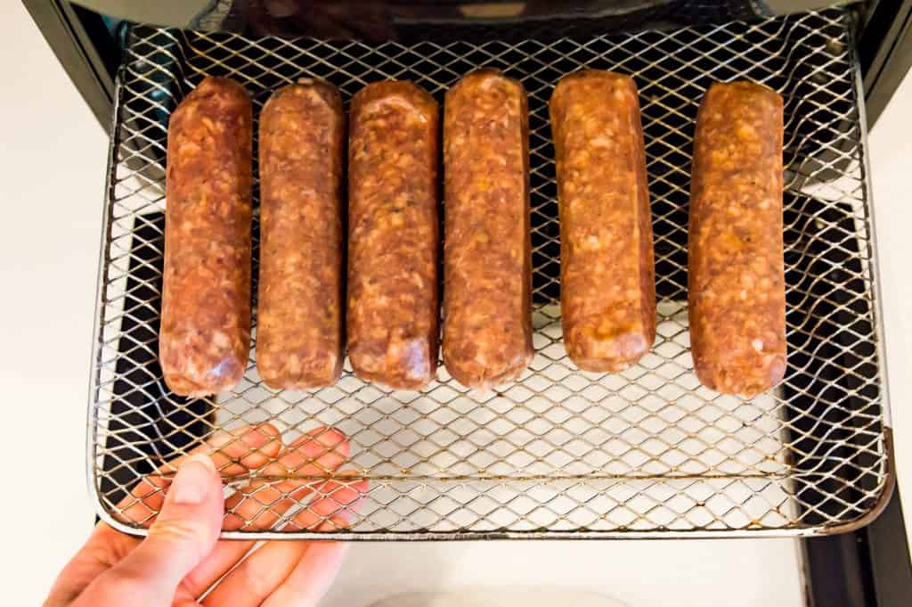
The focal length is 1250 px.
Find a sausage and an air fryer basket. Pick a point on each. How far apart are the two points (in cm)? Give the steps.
Sausage: at (207, 241), depth ~ 43.8 cm
Air fryer basket: at (553, 404), depth ~ 46.2 cm
Difference across the image ~ 13.6 cm
Depth difference = 46.2 - 43.8 = 2.4 cm
Straight-line distance = sqrt(difference across the image**2 + depth difference**2) = sqrt(13.6**2 + 2.4**2) = 13.8 cm
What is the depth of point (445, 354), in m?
0.433
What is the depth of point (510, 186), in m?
0.434
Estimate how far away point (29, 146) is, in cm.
54.0
